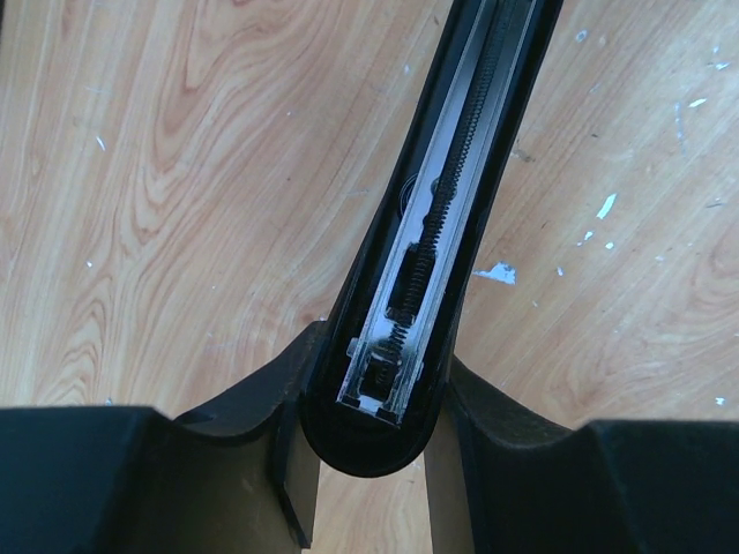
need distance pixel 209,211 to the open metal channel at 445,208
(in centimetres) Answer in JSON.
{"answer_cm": 13}
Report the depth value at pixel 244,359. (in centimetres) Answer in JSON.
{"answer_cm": 22}
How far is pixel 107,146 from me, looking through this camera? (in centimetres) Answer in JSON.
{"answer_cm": 21}
